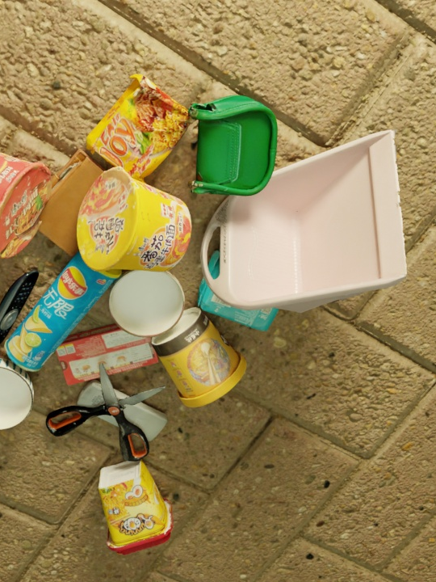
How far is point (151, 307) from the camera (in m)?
1.086
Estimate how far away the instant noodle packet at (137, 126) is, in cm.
102.3
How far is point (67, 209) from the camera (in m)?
1.051
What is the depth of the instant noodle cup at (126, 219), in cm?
101.6
